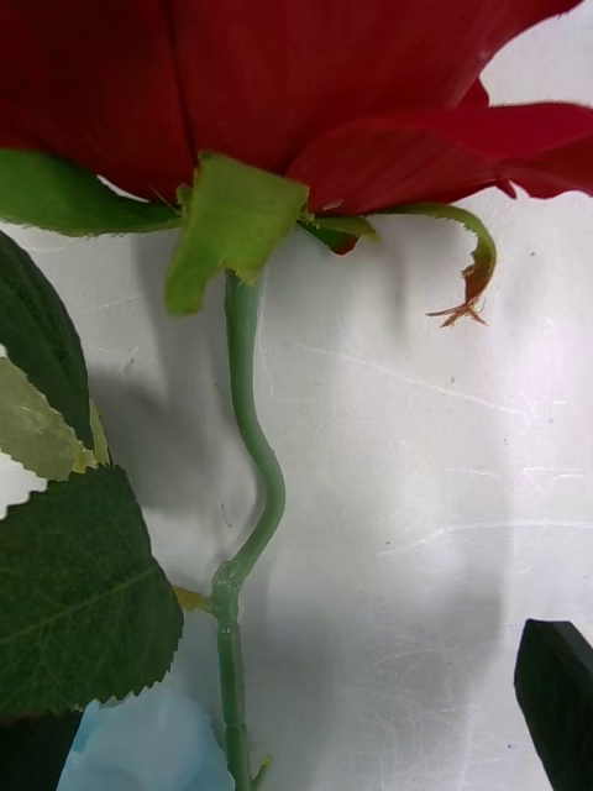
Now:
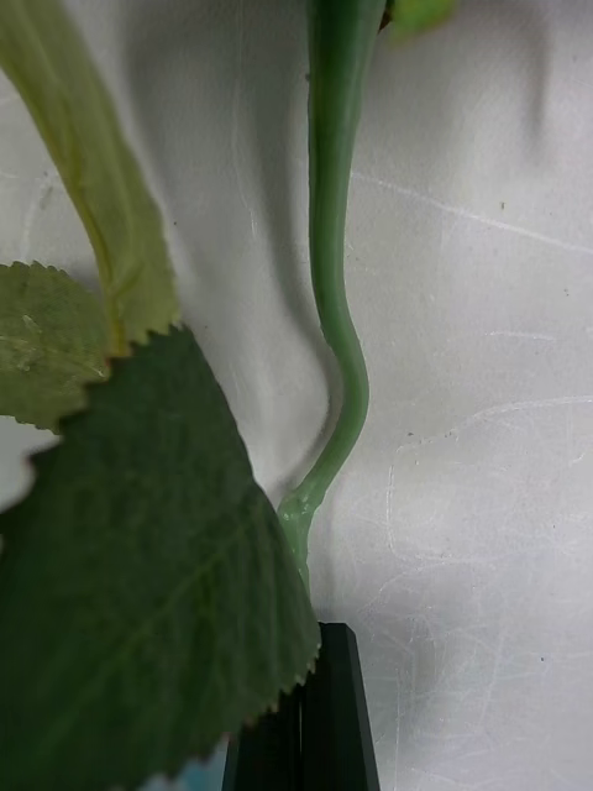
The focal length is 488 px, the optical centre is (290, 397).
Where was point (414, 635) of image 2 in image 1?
[392, 710]
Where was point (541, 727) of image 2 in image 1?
out of view
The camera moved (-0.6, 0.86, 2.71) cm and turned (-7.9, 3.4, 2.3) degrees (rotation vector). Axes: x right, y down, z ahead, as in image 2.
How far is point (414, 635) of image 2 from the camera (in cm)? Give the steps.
Match in image 1: (392, 710)
Lens distortion: small
Without the rotation = (392, 710) rotated by (7.9, -3.4, -2.3) degrees = (366, 616)
Disparity in x = 366 - 414 = -48 px
Pixels from centre = 366 - 290 = 76 px
Depth = (focal length * move right - pixels from centre * move ahead) / disparity = (488 * (-0.6) - 76 * 2.71) / (-48) = (-292.8 - 205.96) / (-48) = -498.76 / (-48) = 10.4 cm
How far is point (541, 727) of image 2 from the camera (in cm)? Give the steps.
Match in image 1: out of view, so can't triangulate
Estimated depth: about 11.5 cm
